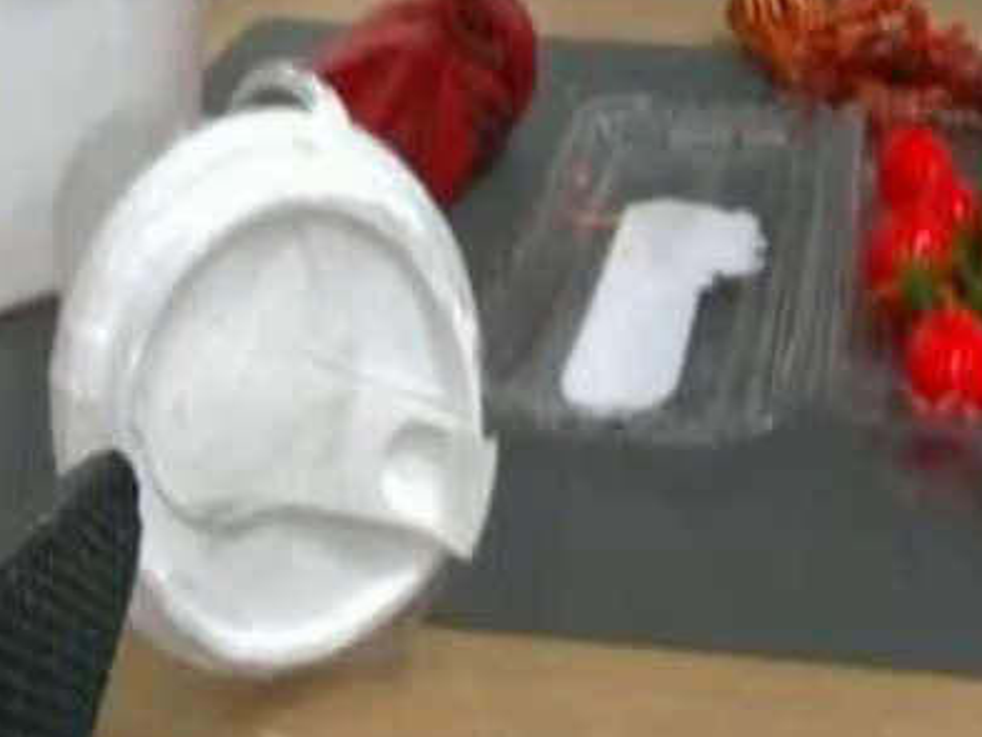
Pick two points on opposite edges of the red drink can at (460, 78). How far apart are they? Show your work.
Actual size ≈ 6.4 cm
Endpoints: (382, 3), (511, 128)
Size in pixels = √((511 − 382)² + (128 − 3)²) = 180 px
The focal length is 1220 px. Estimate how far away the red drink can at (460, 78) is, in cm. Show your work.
Depth = focal length × actual size / size in pixels = 1220 × 6.4 / 180 = 43.4 cm
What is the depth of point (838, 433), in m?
0.336
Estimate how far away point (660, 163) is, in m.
0.479
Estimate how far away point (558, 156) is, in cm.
47.0
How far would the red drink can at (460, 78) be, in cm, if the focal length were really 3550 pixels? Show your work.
Depth = focal length × actual size / size in pixels = 3550 × 6.4 / 180 = 126.2 cm
